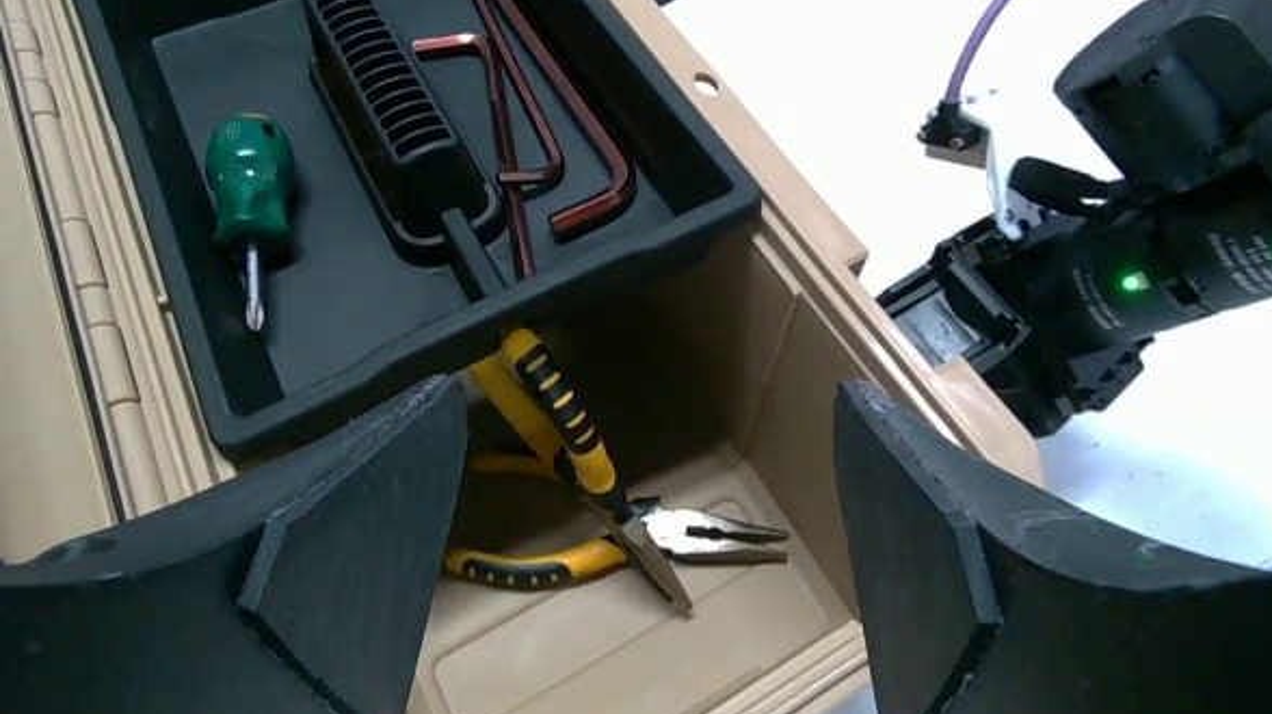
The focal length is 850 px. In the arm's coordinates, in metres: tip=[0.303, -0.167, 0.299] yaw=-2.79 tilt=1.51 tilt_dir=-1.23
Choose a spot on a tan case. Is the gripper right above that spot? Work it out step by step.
Tan case: pixel (574, 699)
Where the gripper would land: (611, 709)
Error right in the picture ≈ -0.017 m
Error up in the picture ≈ 0.003 m
Picture right, in the arm's axes = (cos(yaw), sin(yaw)) = (cos(-2.79), sin(-2.79)) = (-0.939, -0.344)
Picture up, in the arm's axes = (-sin(yaw), cos(yaw)) = (0.344, -0.939)
Move = error right × picture right + error up × picture up = -0.017 × (-0.939, -0.344) + 0.003 × (0.344, -0.939) = (0.017, 0.003) m
Goal = tip + move = (0.303, -0.167) + (0.017, 0.003) = (0.320, -0.164) m
Distance to move = √(0.017² + 0.003²) = 0.017 m
Lined up (within 0.02 m)? 0.017 < 0.02, so yes
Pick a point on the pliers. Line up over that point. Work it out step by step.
Pliers: pixel (695, 537)
Where the gripper would land: (611, 709)
Error right in the picture ≈ 0.037 m
Error up in the picture ≈ 0.076 m
Picture right, in the arm's axes = (cos(yaw), sin(yaw)) = (cos(-2.79), sin(-2.79)) = (-0.939, -0.344)
Picture up, in the arm's axes = (-sin(yaw), cos(yaw)) = (0.344, -0.939)
Move = error right × picture right + error up × picture up = 0.037 × (-0.939, -0.344) + 0.076 × (0.344, -0.939) = (-0.009, -0.084) m
Goal = tip + move = (0.303, -0.167) + (-0.009, -0.084) = (0.294, -0.251) m
Distance to move = √((-0.009)² + (-0.084)²) = 0.084 m
Lined up already (within 0.02 m)? 0.084 ≥ 0.02, so no
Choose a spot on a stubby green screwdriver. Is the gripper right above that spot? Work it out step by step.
Stubby green screwdriver: pixel (247, 165)
Where the gripper would land: (611, 709)
Error right in the picture ≈ -0.159 m
Error up in the picture ≈ 0.169 m
Picture right, in the arm's axes = (cos(yaw), sin(yaw)) = (cos(-2.79), sin(-2.79)) = (-0.939, -0.344)
Picture up, in the arm's axes = (-sin(yaw), cos(yaw)) = (0.344, -0.939)
Move = error right × picture right + error up × picture up = -0.159 × (-0.939, -0.344) + 0.169 × (0.344, -0.939) = (0.207, -0.104) m
Goal = tip + move = (0.303, -0.167) + (0.207, -0.104) = (0.510, -0.271) m
Distance to move = √(0.207² + (-0.104)²) = 0.232 m
Lined up (within 0.02 m)? 0.232 ≥ 0.02, so no
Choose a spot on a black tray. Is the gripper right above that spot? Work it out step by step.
Black tray: pixel (189, 7)
Where the gripper would land: (611, 709)
Error right in the picture ≈ -0.226 m
Error up in the picture ≈ 0.285 m
Picture right, in the arm's axes = (cos(yaw), sin(yaw)) = (cos(-2.79), sin(-2.79)) = (-0.939, -0.344)
Picture up, in the arm's axes = (-sin(yaw), cos(yaw)) = (0.344, -0.939)
Move = error right × picture right + error up × picture up = -0.226 × (-0.939, -0.344) + 0.285 × (0.344, -0.939) = (0.310, -0.190) m
Goal = tip + move = (0.303, -0.167) + (0.310, -0.190) = (0.613, -0.357) m
Distance to move = √(0.310² + (-0.190)²) = 0.364 m
Lined up (within 0.02 m)? 0.364 ≥ 0.02, so no
